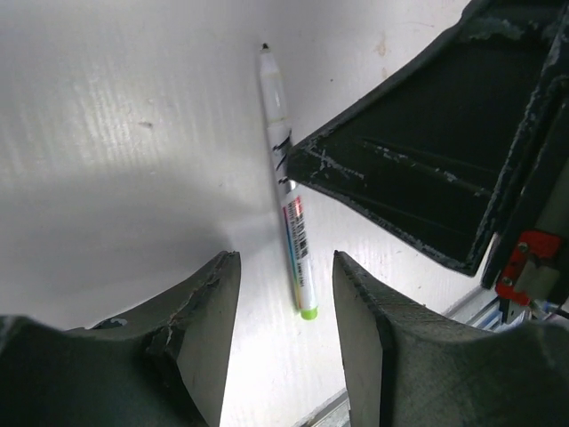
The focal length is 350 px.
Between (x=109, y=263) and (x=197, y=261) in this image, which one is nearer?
(x=109, y=263)

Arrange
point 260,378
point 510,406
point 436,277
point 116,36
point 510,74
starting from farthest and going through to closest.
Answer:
point 436,277, point 260,378, point 116,36, point 510,74, point 510,406

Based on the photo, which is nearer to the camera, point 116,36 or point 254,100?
point 116,36

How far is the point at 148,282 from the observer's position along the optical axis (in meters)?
0.134

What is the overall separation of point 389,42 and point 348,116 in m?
0.092

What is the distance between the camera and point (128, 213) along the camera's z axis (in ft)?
0.405

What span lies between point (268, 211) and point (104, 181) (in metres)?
0.068

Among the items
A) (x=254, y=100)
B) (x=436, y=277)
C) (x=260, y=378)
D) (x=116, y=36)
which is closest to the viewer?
(x=116, y=36)

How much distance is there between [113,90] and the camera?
0.111 meters

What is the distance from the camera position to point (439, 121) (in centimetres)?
9.5

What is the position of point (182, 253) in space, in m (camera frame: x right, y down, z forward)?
(-0.041, 0.014, 0.139)

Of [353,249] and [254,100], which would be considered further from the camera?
[353,249]

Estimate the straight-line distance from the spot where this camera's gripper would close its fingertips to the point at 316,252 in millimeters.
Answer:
38

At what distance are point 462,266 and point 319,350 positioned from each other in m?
0.128

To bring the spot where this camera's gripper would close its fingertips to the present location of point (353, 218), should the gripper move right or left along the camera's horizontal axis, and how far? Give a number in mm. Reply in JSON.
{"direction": "right", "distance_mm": 38}

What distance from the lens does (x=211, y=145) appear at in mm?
135

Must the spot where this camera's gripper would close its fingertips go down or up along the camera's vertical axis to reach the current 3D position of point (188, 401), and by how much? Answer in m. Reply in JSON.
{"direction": "down", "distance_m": 0.023}

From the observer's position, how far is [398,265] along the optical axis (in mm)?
230

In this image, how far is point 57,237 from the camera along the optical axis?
11.2 cm

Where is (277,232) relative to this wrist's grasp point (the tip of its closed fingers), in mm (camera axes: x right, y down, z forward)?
(-3, -11, 15)

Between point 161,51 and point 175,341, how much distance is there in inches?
3.78

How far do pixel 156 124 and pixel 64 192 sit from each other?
0.037 meters

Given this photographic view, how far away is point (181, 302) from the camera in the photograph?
89mm

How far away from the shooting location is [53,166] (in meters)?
0.107

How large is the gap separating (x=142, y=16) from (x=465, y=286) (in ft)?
0.985

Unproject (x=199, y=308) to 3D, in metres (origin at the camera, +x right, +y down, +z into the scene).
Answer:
(-0.021, 0.023, 0.086)

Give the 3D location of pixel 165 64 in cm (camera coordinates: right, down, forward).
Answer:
(-4.1, -5.2, 11.8)
